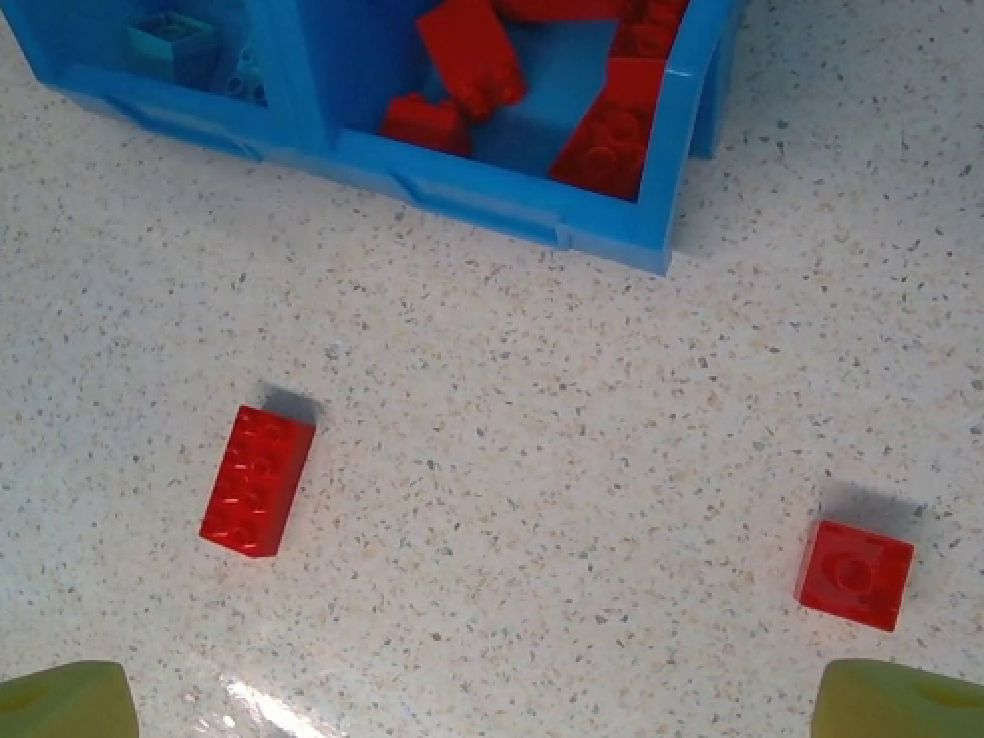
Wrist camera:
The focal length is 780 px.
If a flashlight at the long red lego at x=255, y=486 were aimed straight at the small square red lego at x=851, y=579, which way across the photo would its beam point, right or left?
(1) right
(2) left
(1)
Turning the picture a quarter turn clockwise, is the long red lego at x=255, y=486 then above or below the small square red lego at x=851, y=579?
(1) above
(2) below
(1)
